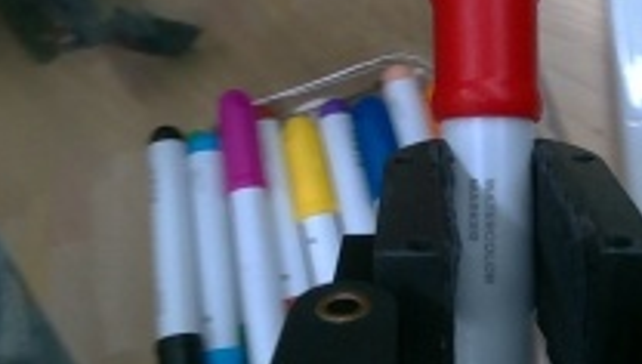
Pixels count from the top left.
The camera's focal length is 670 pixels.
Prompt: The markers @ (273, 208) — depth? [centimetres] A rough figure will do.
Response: 28

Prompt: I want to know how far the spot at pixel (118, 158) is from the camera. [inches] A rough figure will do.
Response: 13

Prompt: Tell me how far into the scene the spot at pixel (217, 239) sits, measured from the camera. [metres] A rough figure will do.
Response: 0.28

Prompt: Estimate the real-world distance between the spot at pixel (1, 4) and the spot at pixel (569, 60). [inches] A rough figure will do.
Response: 9

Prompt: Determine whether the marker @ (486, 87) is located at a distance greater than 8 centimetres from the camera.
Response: Yes

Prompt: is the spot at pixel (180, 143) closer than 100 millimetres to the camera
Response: No

